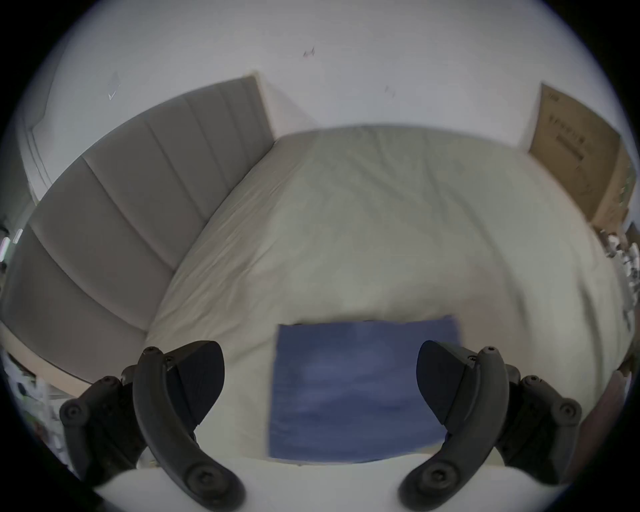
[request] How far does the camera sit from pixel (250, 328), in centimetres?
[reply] about 25.4 cm
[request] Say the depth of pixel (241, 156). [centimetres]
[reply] about 58.4 cm
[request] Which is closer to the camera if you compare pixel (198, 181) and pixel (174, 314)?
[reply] pixel (174, 314)
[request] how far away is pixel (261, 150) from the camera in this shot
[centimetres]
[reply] about 71.2 cm
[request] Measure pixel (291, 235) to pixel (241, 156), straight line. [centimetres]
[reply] about 45.3 cm
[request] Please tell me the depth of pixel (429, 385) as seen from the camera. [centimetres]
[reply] about 6.7 cm
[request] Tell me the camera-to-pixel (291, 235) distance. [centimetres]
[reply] about 35.9 cm
